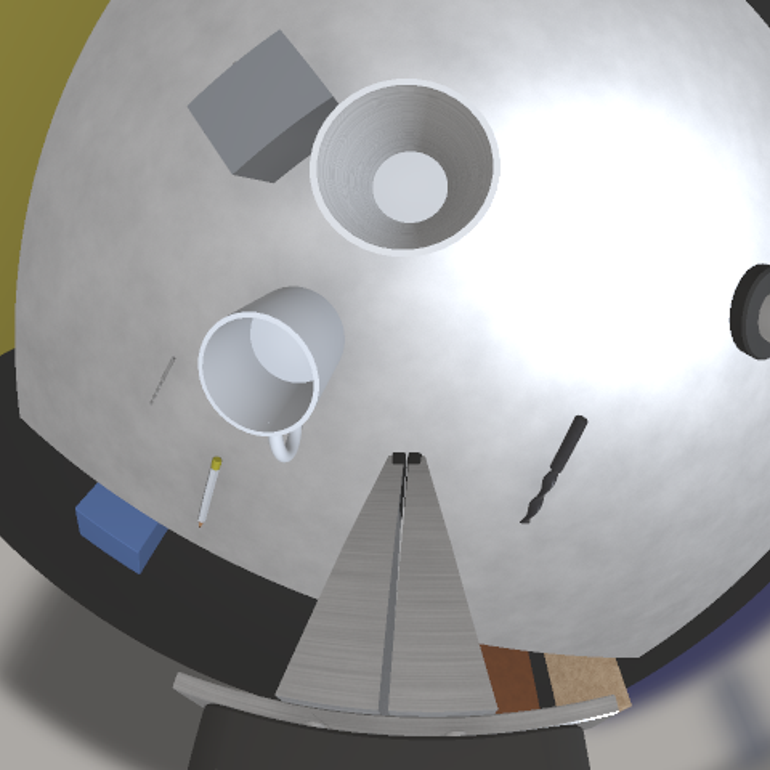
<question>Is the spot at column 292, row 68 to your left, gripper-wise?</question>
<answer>yes</answer>
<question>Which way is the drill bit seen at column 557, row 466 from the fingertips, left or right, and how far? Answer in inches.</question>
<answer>right: 4.7 inches</answer>
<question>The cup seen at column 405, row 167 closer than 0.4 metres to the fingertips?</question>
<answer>yes</answer>
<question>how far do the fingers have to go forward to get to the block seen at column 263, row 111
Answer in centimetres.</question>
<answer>5.4 centimetres</answer>
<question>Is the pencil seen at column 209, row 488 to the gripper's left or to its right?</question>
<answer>left</answer>
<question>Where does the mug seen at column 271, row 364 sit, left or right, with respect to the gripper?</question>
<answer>left</answer>
